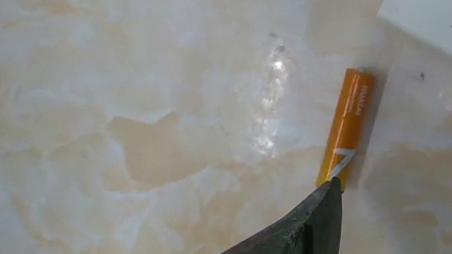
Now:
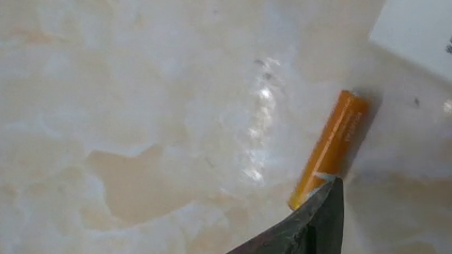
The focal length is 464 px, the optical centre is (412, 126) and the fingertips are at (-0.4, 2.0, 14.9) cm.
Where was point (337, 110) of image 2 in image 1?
[346, 87]
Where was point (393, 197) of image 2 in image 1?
[398, 167]
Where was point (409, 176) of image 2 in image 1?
[414, 148]
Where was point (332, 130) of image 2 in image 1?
[344, 108]
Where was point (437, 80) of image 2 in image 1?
[442, 55]
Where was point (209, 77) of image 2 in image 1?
[226, 48]
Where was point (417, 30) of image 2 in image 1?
[424, 7]
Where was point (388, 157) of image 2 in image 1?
[394, 128]
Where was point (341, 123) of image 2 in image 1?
[351, 98]
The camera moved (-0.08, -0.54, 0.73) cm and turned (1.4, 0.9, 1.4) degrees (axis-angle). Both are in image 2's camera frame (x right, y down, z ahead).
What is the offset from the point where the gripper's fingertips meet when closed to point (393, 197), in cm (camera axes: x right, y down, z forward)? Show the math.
Same point in image 1: (398, 167)
Lens distortion: small
With the camera's turn undone = (398, 167) rotated by (-1.4, -0.9, -1.4) degrees = (392, 179)
Shift in y = 179 - 197 = -18 px
Pixels from centre = 179 - 126 = 53 px
Depth = (focal length * move down - pixels from centre * move ahead) / shift = (464 * (-0.54) - 53 * 0.73) / (-18) = (-250.56 - 38.69) / (-18) = -289.25 / (-18) = 16.1 cm
Right of the camera = (x - centre x) * depth / focal length = (393 - 412) * 16.1 / 464 = -0.7 cm
Down from the camera = (y - centre y) * depth / focal length = (197 - 126) * 16.1 / 464 = 2.5 cm
Offset = (right, down, depth) - fingertips = (-0.7, 2.5, 16.1) - (-0.4, 2.0, 14.9) = (-0.3, 0.5, 1.2) cm
Between the fingers? maybe
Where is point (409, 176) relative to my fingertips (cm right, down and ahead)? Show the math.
Same point in image 1: (414, 148)
Lens distortion: small
With the camera's turn undone = (414, 148) rotated by (-1.4, -0.9, -1.4) degrees = (407, 159)
Shift in y = 159 - 176 = -17 px
Pixels from centre = 159 - 126 = 33 px
Depth = (focal length * move down - pixels from centre * move ahead) / shift = (464 * (-0.54) - 33 * 0.73) / (-17) = (-250.56 - 24.09) / (-17) = -274.65 / (-17) = 16.2 cm
Right of the camera = (x - centre x) * depth / focal length = (409 - 412) * 16.2 / 464 = -0.1 cm
Down from the camera = (y - centre y) * depth / focal length = (176 - 126) * 16.2 / 464 = 1.7 cm
Offset = (right, down, depth) - fingertips = (-0.1, 1.7, 16.2) - (-0.4, 2.0, 14.9) = (0.3, -0.3, 1.3) cm
Between the fingers? maybe
